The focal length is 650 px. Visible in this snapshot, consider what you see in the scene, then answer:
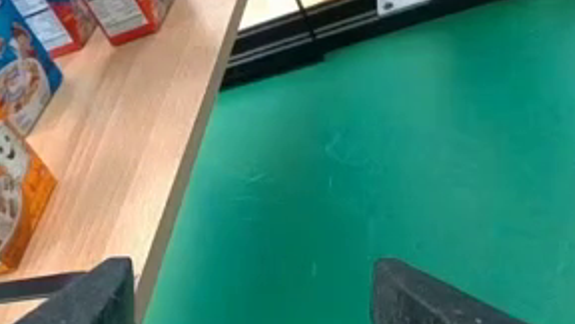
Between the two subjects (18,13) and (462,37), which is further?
(462,37)

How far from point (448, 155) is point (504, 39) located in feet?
0.439

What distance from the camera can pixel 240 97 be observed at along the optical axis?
2.140 ft

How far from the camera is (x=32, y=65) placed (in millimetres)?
450

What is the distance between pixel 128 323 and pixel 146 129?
0.293 meters

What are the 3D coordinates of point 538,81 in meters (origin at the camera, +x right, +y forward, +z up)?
(0.181, 0.506, 0.059)

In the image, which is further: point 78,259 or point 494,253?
point 494,253

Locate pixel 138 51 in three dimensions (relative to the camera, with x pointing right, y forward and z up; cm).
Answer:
(-11.0, 46.5, 8.1)

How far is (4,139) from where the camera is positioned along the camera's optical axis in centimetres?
33.7

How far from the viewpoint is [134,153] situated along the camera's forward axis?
36.4cm

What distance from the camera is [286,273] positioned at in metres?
0.458

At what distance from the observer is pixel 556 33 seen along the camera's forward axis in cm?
53.9

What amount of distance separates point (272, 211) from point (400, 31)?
0.227m

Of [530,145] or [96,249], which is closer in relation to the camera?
[96,249]

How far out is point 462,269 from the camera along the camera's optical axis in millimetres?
409

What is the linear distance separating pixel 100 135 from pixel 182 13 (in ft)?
0.437

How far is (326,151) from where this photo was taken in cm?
54.1

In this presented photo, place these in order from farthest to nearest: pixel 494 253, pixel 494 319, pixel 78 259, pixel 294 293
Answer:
pixel 294 293, pixel 494 253, pixel 78 259, pixel 494 319

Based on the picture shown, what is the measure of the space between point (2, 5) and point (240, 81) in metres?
0.284

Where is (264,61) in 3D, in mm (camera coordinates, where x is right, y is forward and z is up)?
(-26, 659, 102)

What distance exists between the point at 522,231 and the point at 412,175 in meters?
0.093

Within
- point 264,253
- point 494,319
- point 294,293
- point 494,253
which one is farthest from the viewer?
point 264,253

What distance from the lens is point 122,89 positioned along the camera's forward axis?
1.408 ft
